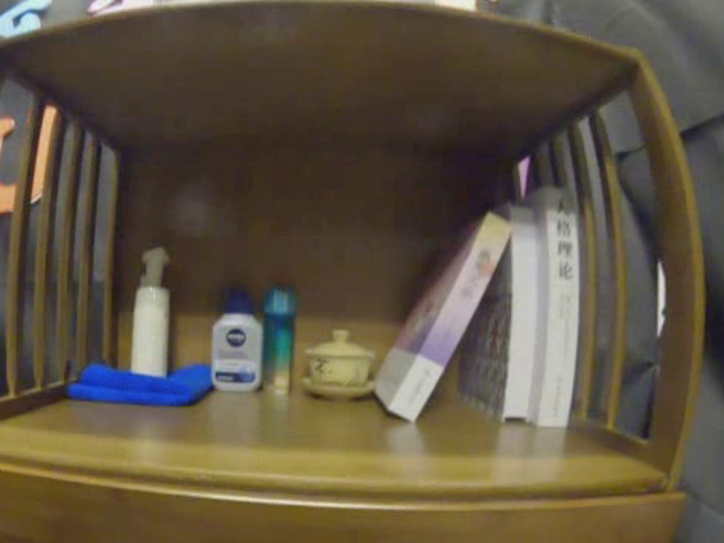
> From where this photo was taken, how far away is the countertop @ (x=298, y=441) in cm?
~34.7cm
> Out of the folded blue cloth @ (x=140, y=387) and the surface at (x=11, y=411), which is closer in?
the surface at (x=11, y=411)
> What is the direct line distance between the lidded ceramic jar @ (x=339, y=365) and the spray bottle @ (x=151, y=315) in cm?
~23.8cm
